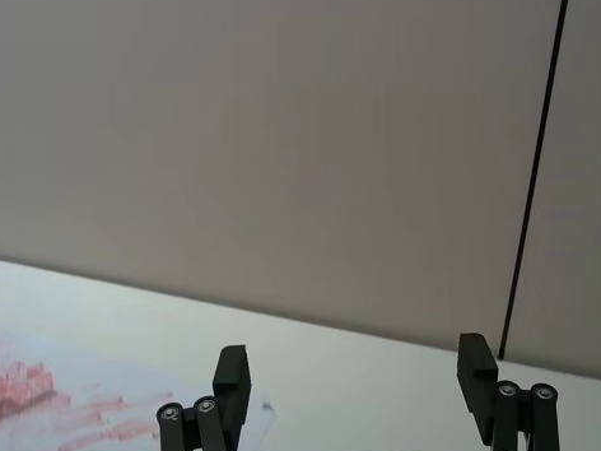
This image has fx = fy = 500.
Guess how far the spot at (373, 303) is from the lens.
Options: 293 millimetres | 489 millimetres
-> 489 millimetres
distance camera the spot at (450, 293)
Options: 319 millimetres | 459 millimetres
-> 459 millimetres
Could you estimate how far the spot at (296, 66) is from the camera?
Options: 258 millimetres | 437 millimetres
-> 437 millimetres
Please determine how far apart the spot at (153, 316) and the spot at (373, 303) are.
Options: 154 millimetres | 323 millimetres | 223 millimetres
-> 223 millimetres
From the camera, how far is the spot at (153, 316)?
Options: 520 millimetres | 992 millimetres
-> 520 millimetres
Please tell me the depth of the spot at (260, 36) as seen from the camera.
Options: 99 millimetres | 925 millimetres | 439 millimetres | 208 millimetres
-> 439 millimetres
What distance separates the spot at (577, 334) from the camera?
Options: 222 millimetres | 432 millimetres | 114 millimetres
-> 432 millimetres
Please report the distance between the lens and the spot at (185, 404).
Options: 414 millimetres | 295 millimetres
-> 414 millimetres
